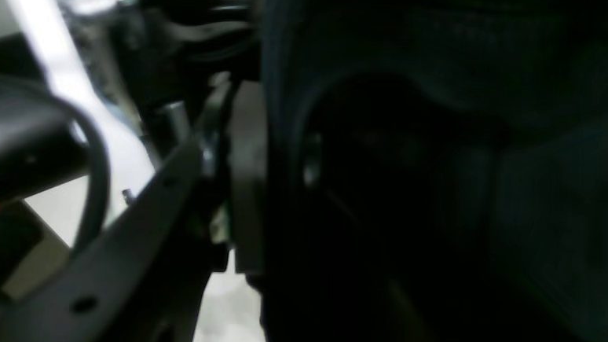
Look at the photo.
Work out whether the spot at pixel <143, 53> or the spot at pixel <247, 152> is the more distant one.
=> The spot at pixel <143, 53>
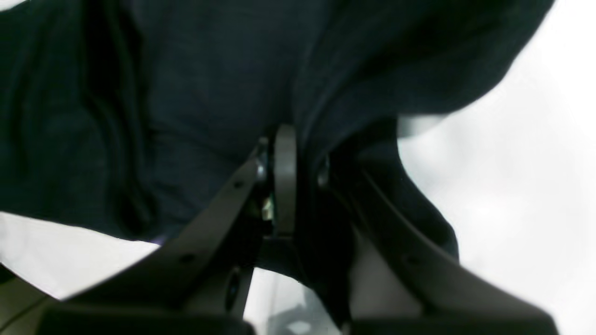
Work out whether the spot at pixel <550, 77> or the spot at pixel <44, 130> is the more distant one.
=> The spot at pixel <44, 130>
